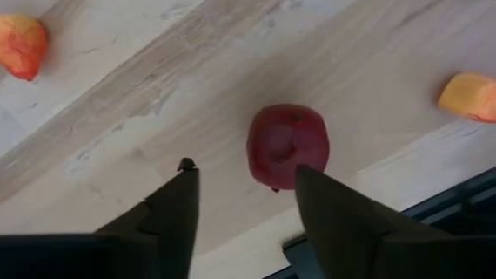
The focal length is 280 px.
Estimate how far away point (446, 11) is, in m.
0.150
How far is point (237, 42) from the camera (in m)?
0.162
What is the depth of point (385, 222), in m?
0.062
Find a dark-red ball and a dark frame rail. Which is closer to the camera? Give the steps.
Dark-red ball: at (287, 143), depth ≈ 13.3 cm
Dark frame rail: at (426, 214), depth ≈ 19.1 cm
Compare the depths: 13.3 < 19.1
Answer: dark-red ball
